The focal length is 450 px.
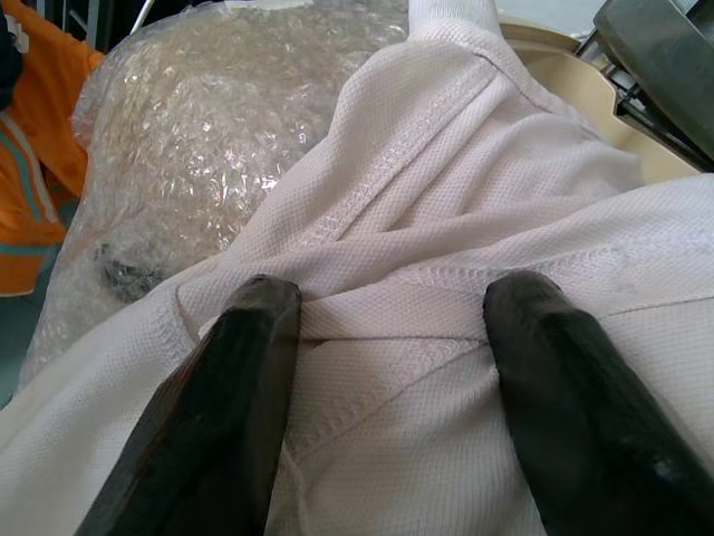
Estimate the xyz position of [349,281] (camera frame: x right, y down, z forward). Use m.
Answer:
(-0.001, 0.005, 0.100)

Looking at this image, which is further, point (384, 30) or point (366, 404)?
point (384, 30)

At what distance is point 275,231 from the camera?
0.343ft

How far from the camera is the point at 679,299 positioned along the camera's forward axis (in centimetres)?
8.9

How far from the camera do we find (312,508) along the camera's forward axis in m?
0.082

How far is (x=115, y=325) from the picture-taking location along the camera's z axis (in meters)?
0.107

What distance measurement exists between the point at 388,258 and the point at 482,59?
70 mm

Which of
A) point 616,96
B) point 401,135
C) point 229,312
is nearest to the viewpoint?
point 229,312

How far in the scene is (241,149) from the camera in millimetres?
120

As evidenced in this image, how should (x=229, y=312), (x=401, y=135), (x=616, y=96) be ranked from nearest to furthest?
(x=229, y=312), (x=401, y=135), (x=616, y=96)

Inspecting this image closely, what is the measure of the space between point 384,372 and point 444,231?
34 mm

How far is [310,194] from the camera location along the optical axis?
105 millimetres

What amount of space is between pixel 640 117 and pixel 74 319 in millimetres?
407

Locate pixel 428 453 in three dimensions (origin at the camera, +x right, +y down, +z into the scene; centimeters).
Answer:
(1.3, 3.5, 8.1)

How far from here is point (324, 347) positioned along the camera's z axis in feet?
0.318

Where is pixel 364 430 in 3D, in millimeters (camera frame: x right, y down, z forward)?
(1, 32, 84)

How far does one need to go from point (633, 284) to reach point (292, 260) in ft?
0.238

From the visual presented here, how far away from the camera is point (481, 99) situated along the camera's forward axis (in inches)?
4.81

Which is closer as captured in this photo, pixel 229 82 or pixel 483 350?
pixel 483 350

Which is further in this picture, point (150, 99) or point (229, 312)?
point (150, 99)

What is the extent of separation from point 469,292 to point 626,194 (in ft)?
0.144

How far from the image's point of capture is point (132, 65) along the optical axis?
14.6cm

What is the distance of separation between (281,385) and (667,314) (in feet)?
0.248
